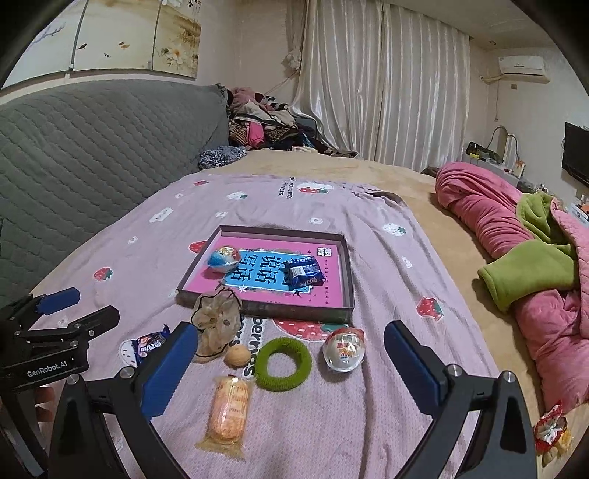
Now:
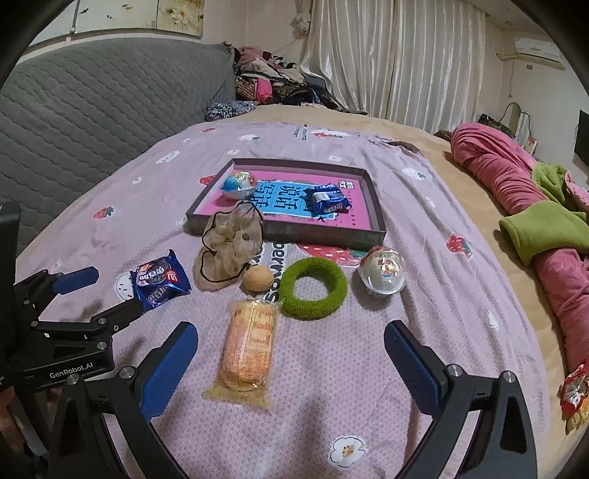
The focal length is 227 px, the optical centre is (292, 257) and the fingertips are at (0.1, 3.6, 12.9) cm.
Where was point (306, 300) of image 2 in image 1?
[276, 377]
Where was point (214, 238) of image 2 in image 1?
[201, 318]
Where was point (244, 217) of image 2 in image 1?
[225, 302]
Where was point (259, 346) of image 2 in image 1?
[236, 414]
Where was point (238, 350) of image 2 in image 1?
[220, 416]
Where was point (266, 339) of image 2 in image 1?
[242, 408]
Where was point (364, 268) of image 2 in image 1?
[327, 348]
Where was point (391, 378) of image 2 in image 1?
[345, 438]
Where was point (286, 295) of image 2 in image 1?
[259, 372]
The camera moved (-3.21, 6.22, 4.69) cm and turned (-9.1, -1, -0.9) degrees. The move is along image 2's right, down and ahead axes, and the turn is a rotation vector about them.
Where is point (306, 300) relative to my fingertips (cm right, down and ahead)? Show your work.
Match in image 1: (276, 377)
Lens distortion: too large to triangulate
Estimated depth ≈ 22.3 cm
Right of the camera = (x - centre x) · depth / focal length = (306 - 292) · 22.3 / 227 = 1.4 cm
Down from the camera = (y - centre y) · depth / focal length = (300 - 257) · 22.3 / 227 = 4.2 cm
Offset = (right, down, depth) - fingertips = (1.4, 4.2, 22.3) - (0.1, 3.6, 12.9) = (1.3, 0.6, 9.4) cm
Between the fingers? no
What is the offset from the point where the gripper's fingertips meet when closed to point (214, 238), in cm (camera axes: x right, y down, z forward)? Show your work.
Match in image 1: (201, 318)
Lens distortion: too large to triangulate
Estimated depth ≈ 27.1 cm
Right of the camera ≈ -9.7 cm
Down from the camera ≈ -2.4 cm
Offset = (right, down, depth) - fingertips = (-9.7, -2.4, 27.1) - (0.1, 3.6, 12.9) = (-9.8, -6.0, 14.2) cm
Between the fingers? no
